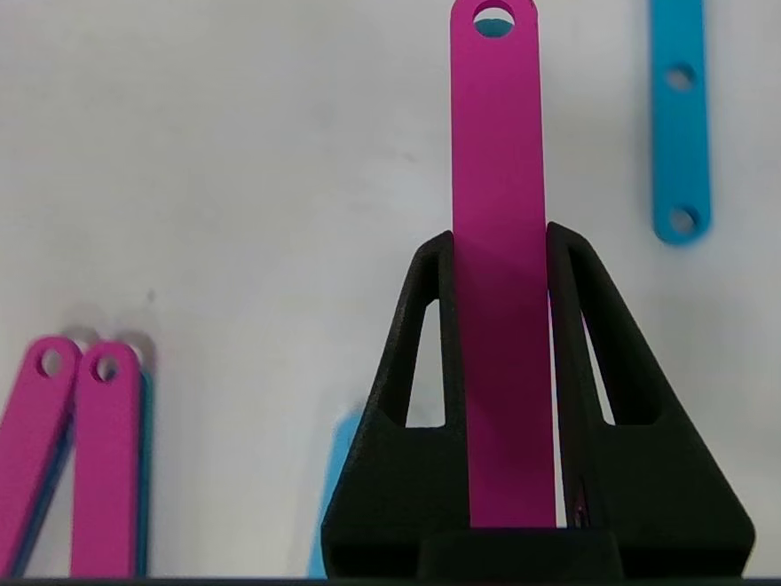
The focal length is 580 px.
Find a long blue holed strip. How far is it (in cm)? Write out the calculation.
Position in the image: (682, 171)
Edge pixels: (652, 96), (706, 95)
Size in the image = √((706 - 652)² + (96 - 95)²) = 54 px
Physical size ≈ 1.8 cm
Depth = focal length · physical size / size in the image = 580 · 1.8 / 54 = 19.3 cm
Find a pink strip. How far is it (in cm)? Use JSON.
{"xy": [35, 418], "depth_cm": 18.8}
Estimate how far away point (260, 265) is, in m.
0.20
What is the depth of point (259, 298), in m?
0.20
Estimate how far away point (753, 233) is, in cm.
19.3
